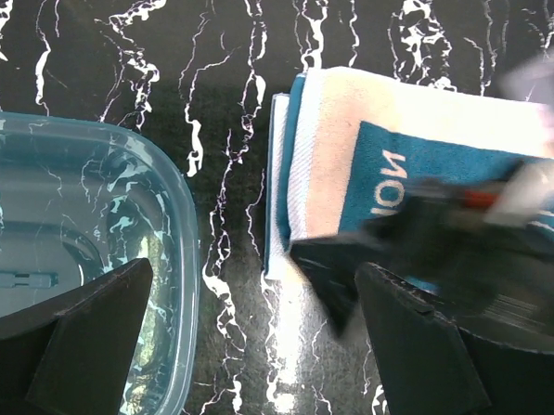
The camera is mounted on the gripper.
To grasp the towel near column 361, row 134, the jaws have to slide right.
